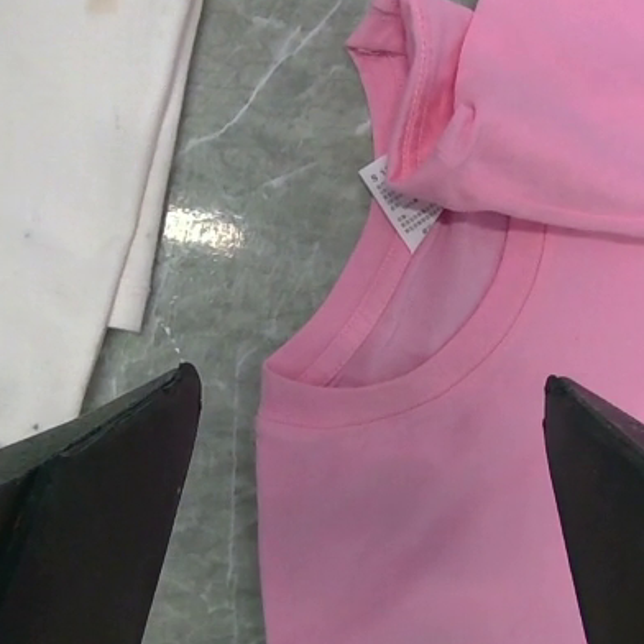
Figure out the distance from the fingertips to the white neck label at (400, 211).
about 144 millimetres

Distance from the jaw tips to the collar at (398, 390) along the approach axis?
about 73 millimetres

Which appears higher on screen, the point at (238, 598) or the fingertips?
the fingertips

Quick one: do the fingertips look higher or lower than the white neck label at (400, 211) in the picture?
lower

